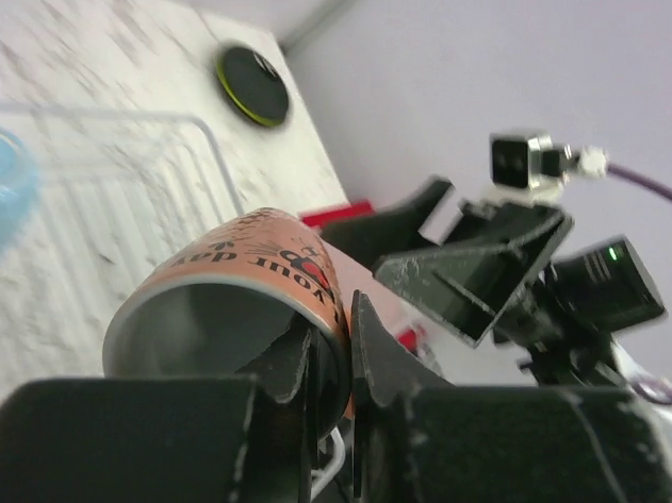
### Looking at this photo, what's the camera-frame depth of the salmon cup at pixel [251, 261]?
11.3 centimeters

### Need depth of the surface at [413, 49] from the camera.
80.0 centimeters

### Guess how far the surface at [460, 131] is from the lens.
78.3 centimeters

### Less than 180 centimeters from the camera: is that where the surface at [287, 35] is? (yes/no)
yes

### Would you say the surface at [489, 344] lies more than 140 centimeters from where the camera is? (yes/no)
no

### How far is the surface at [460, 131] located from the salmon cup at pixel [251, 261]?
75.4 centimeters

